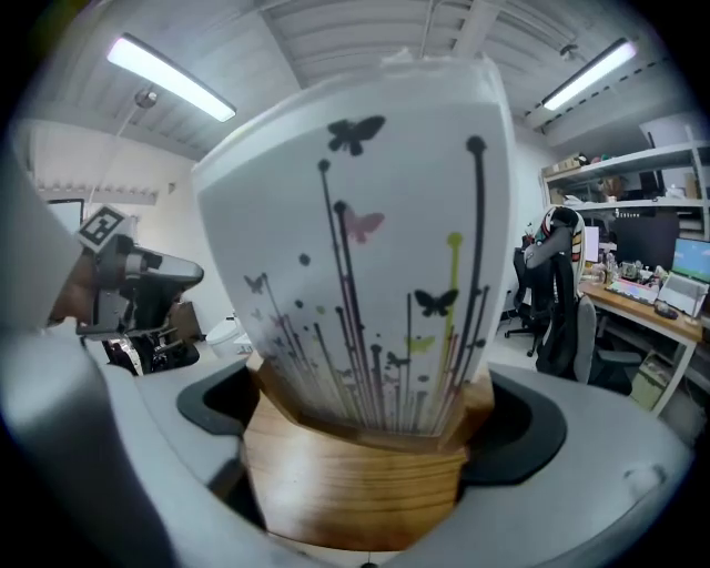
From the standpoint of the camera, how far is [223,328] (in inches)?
68.78

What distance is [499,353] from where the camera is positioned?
1.288 metres

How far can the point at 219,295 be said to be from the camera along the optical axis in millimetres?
2033

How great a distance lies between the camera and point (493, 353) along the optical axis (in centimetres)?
131.3
